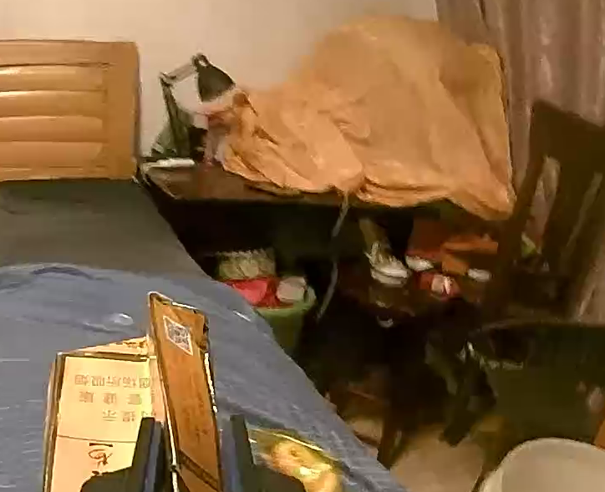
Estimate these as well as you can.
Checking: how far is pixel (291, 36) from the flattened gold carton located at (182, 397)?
2.17 m

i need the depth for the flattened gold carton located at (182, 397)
0.12 m

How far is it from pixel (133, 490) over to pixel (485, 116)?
1.75 m

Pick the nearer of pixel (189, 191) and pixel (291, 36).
pixel (189, 191)

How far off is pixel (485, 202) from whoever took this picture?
1.42 m

